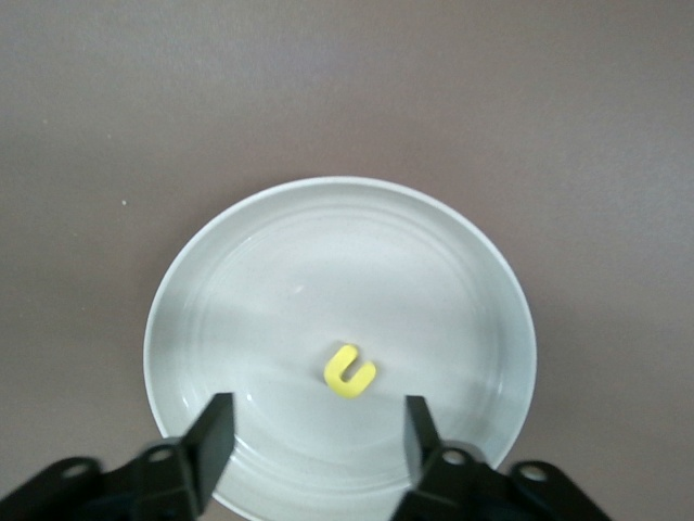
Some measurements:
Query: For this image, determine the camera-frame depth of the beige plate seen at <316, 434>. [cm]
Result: About 24.3 centimetres.
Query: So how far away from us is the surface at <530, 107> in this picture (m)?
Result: About 0.212 metres.
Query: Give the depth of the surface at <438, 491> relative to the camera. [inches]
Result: About 3.8 inches.
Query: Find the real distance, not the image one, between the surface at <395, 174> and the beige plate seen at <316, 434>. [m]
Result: About 0.154 metres.
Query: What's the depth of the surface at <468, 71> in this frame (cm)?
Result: About 20.8 centimetres.
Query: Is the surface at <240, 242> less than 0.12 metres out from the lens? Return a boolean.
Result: False
